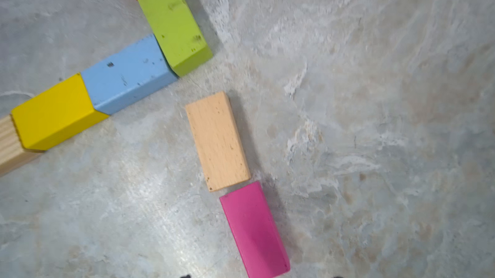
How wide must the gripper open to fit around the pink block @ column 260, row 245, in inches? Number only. 1.2
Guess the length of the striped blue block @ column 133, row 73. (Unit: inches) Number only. 2.4
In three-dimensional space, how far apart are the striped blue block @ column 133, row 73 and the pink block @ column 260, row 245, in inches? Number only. 5.6
